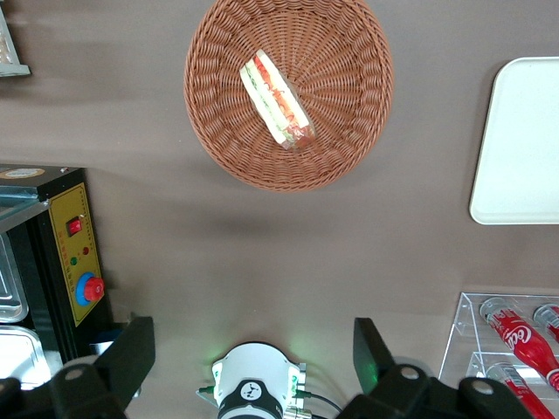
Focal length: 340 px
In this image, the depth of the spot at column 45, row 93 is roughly 54 centimetres.
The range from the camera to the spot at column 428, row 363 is 72 centimetres.
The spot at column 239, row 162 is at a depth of 53 centimetres.
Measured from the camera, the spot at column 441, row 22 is 48 centimetres away.
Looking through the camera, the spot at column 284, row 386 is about 66 centimetres away.
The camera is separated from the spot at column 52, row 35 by 50 centimetres.
